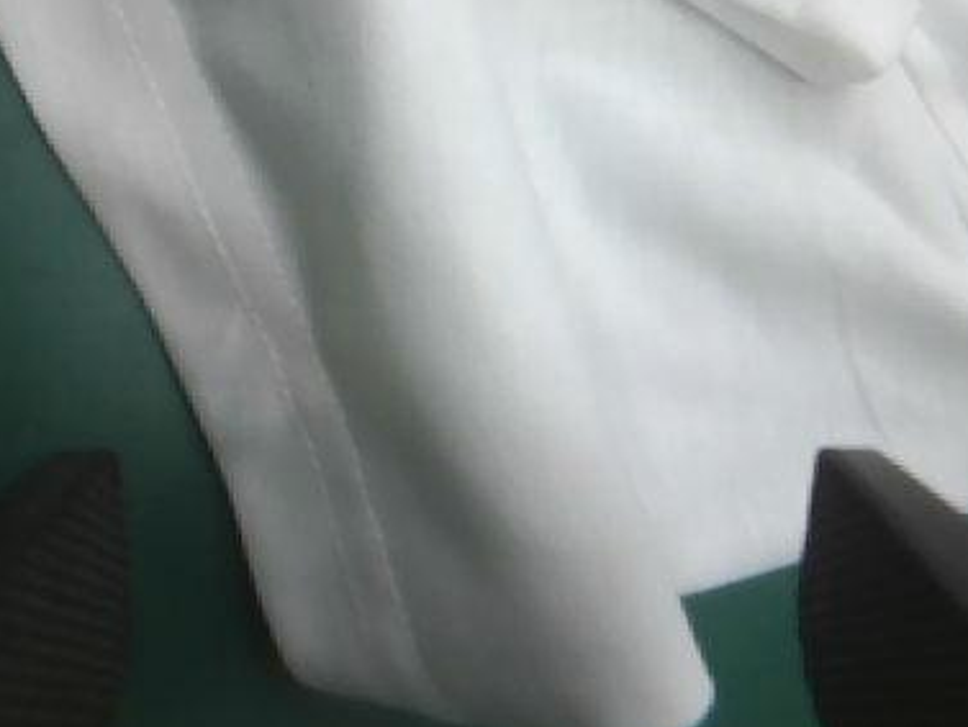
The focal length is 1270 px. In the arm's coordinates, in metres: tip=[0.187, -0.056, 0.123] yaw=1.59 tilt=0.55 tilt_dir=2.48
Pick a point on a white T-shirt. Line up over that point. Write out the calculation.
White T-shirt: pixel (602, 86)
Going straight down, the gripper lands at: (375, 485)
Gap right in the image ≈ 0.039 m
Gap up in the image ≈ 0.051 m
Image right, in the arm's axes = (cos(yaw), sin(yaw)) = (cos(1.59), sin(1.59)) = (-0.019, 1.000)
Image up, in the arm's axes = (-sin(yaw), cos(yaw)) = (-1.000, -0.019)
Move = gap right · image right + gap up · image up = 0.039 · (-0.019, 1.000) + 0.051 · (-1.000, -0.019) = (-0.052, 0.038) m
New position = tip + move = (0.187, -0.056) + (-0.052, 0.038) = (0.135, -0.018) m
Distance to move = √((-0.052)² + 0.038²) = 0.064 m
Lined up already (within 0.02 m)? 0.064 ≥ 0.02, so no
